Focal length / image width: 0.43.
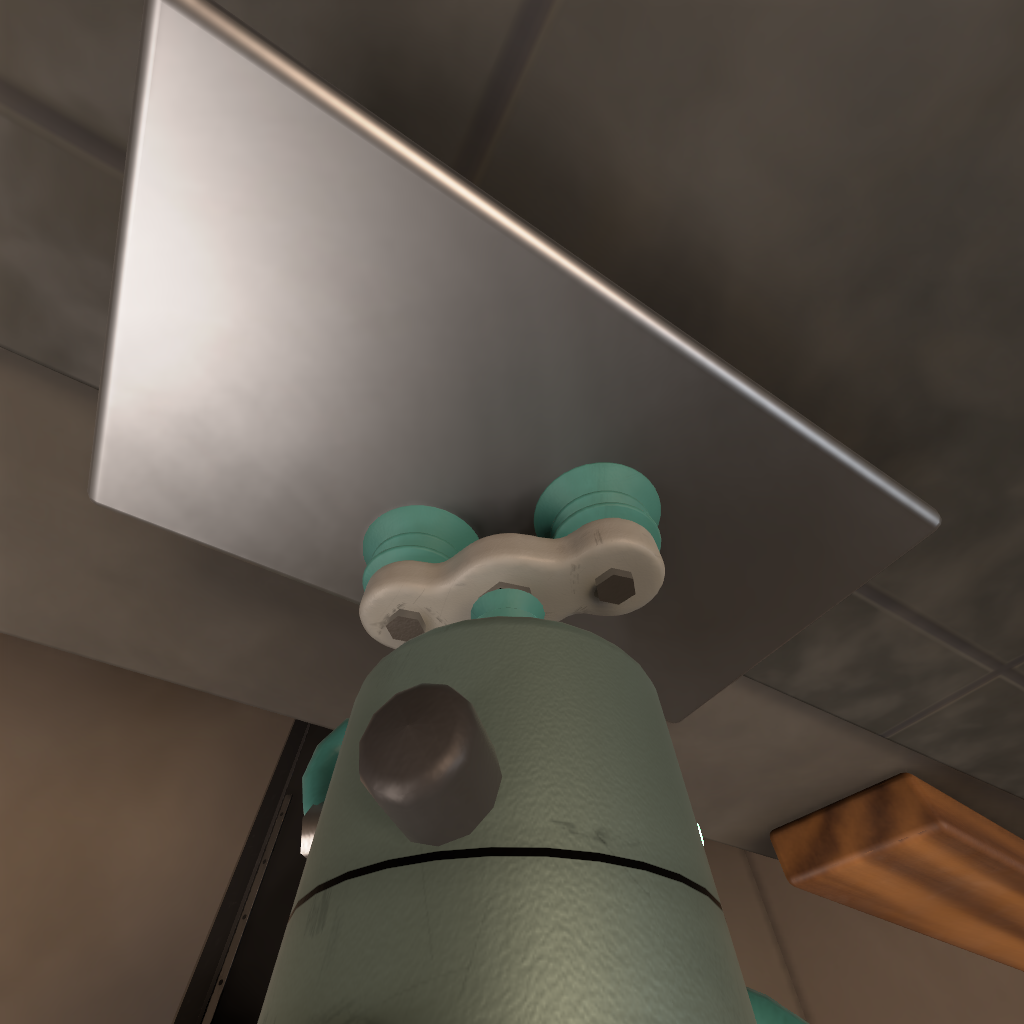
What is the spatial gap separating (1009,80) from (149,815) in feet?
5.57

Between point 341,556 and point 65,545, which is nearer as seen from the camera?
point 341,556

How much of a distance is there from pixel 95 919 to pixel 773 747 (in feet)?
4.83

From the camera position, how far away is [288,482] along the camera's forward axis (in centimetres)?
11.6

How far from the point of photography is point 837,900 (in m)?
0.31

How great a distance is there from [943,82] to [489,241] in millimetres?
110

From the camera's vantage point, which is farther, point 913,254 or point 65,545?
point 65,545

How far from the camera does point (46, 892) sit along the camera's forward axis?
1.00 meters

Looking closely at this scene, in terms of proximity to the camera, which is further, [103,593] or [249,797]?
[249,797]

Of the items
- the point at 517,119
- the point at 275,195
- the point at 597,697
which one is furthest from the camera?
the point at 517,119

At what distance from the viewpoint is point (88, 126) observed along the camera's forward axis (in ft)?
0.35

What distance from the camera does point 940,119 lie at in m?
0.11

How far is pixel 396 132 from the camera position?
8.1 cm

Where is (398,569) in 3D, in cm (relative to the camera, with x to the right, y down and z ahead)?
(-2.6, 1.3, 10.8)

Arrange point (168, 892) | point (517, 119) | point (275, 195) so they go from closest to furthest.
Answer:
point (275, 195) < point (517, 119) < point (168, 892)

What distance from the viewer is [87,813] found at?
111.8 centimetres

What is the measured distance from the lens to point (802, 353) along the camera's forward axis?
0.448ft

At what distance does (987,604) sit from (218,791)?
1.64 metres

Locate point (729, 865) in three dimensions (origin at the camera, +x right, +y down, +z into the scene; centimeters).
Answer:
(92.2, 149.9, 200.3)

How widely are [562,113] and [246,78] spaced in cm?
6.5

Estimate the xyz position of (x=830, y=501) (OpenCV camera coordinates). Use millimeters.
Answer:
(82, -3, 121)

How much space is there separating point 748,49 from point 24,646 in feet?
6.17

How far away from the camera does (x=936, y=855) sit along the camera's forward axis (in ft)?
0.89
